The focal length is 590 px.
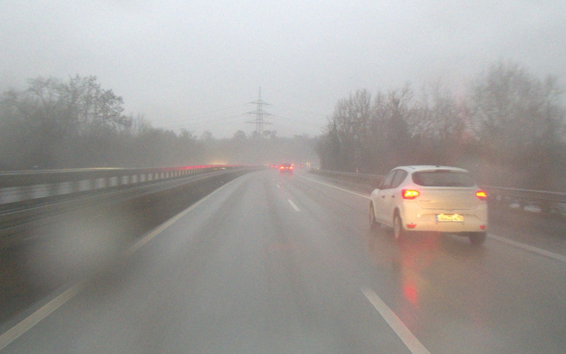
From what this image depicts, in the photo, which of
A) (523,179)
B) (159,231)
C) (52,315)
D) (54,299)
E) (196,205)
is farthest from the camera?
(196,205)

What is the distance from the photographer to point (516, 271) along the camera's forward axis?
10.0m

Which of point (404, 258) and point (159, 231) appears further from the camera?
point (159, 231)

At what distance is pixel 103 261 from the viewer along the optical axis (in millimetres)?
8895

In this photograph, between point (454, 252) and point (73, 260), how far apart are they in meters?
6.17

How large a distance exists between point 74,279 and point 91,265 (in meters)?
0.99

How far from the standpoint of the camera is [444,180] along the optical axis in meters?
10.2

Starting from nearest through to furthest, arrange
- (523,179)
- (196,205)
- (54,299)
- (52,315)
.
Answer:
(52,315) < (54,299) < (523,179) < (196,205)

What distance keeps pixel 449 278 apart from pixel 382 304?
3936 mm

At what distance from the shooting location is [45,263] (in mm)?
8469

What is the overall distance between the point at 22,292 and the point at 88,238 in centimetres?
469

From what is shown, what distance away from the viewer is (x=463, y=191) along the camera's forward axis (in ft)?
33.3

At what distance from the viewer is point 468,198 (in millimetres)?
10162

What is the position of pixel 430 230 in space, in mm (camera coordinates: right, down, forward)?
(2526, 869, 10141)

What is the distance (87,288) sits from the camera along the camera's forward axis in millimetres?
7110

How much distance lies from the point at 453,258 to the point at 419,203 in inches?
41.4

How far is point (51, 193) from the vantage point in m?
11.2

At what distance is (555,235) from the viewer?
9.94m

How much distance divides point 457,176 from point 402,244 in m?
1.47

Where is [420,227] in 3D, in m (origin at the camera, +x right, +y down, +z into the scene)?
(2.38, 0.84, 10.27)

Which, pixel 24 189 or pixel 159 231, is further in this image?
pixel 159 231

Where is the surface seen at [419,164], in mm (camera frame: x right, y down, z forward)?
(2540, -217, 11010)

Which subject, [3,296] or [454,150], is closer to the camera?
[3,296]
